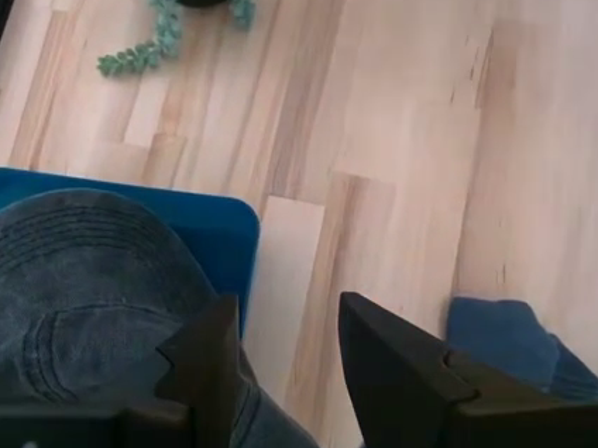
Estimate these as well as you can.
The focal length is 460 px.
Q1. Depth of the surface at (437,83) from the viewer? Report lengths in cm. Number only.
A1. 34.9

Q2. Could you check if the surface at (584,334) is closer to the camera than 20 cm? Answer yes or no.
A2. No.

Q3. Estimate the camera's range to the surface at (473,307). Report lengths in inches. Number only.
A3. 12.2

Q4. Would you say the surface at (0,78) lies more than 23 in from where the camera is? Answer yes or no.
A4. No.

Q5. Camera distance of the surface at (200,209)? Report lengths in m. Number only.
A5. 0.274

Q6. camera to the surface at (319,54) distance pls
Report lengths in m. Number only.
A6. 0.356

